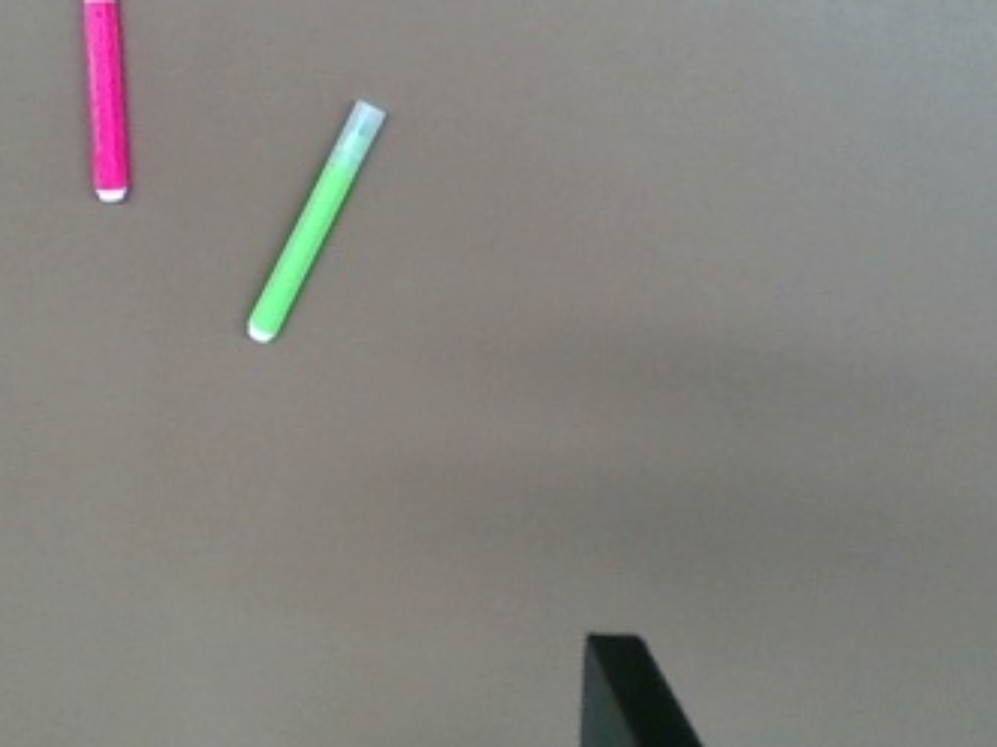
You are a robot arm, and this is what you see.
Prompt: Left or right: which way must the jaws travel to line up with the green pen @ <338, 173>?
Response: Looks like right.

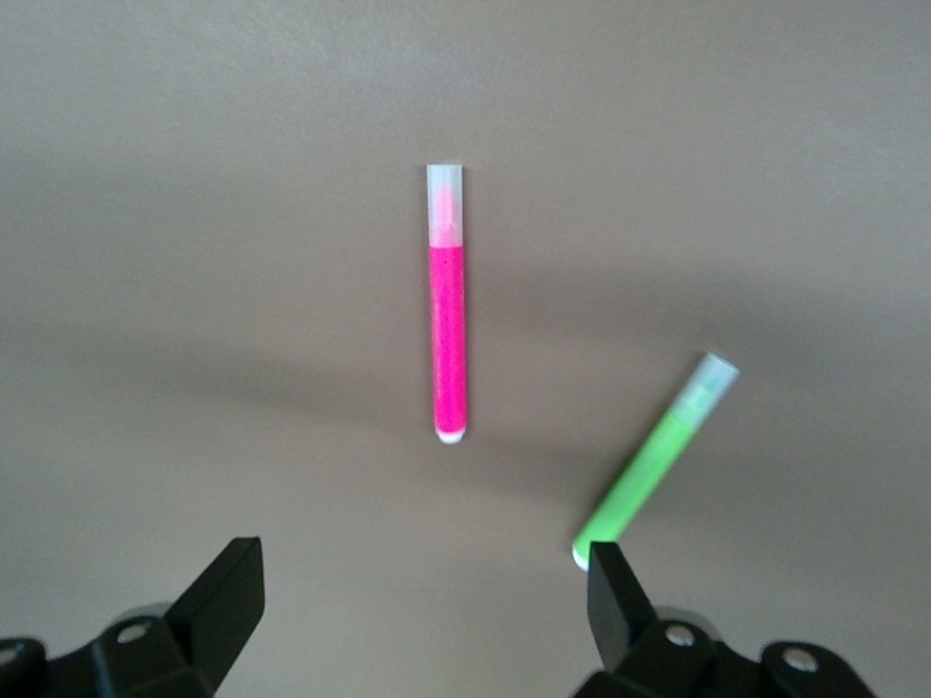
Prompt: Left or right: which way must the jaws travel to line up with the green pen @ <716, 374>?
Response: Looks like right.

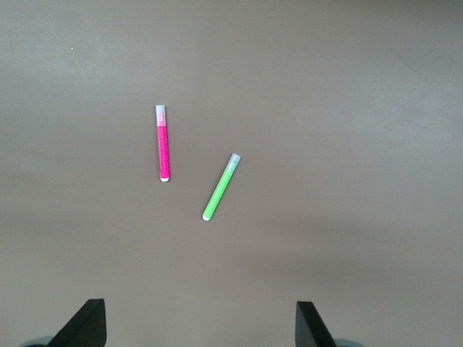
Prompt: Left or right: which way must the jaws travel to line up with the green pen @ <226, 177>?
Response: Looks like right.

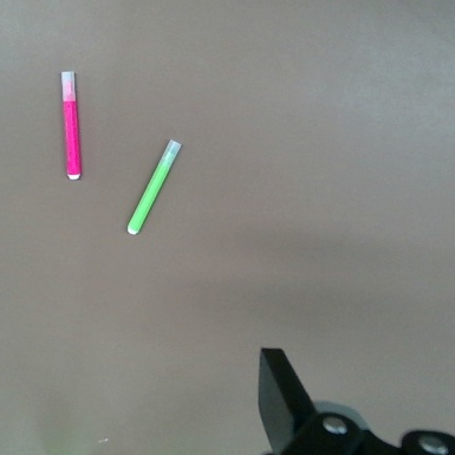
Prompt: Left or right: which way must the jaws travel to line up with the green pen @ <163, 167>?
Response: Looks like right.

